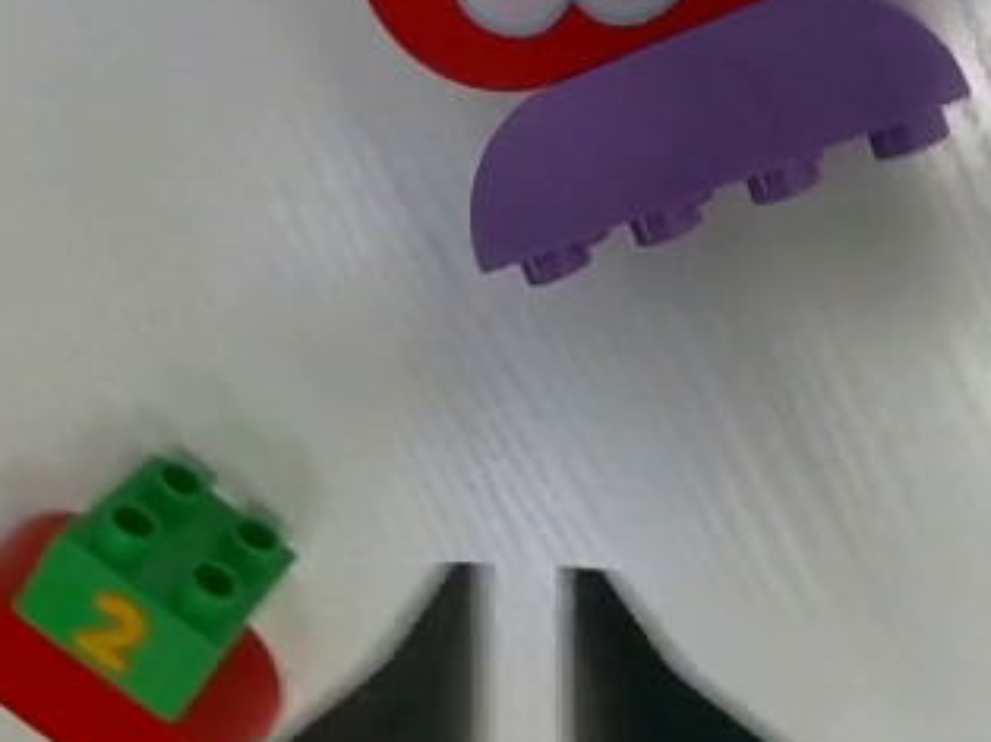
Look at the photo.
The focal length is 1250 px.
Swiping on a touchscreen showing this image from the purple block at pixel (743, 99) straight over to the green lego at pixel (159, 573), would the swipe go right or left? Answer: left
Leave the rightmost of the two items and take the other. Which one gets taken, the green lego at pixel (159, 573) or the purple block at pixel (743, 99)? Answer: the green lego
